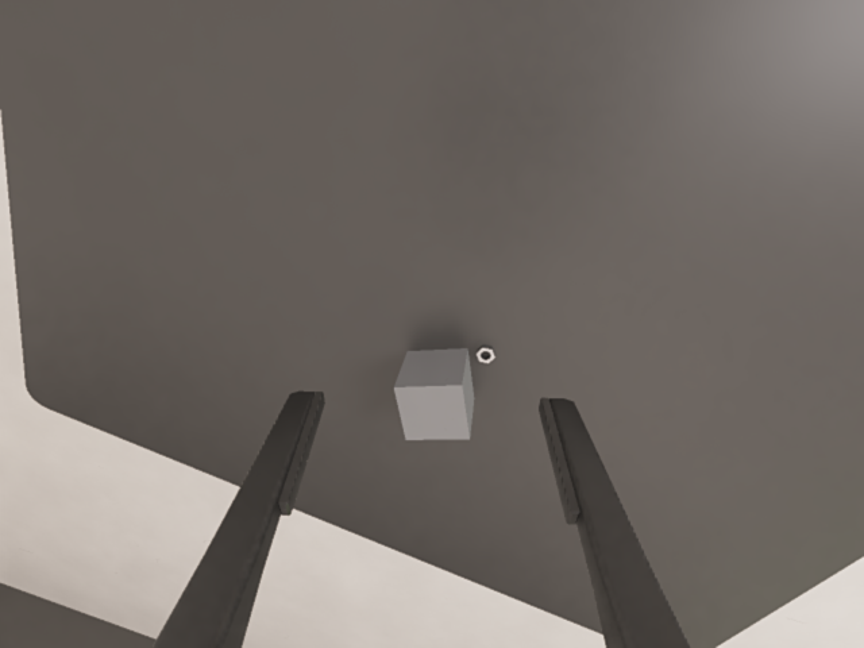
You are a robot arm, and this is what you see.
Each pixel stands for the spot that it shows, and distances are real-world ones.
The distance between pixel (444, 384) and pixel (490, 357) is 41 millimeters.
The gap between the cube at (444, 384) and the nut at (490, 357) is 6 millimeters.
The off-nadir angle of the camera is 30 degrees.
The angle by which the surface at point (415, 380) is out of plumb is 1 degree.
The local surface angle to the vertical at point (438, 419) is 90 degrees.
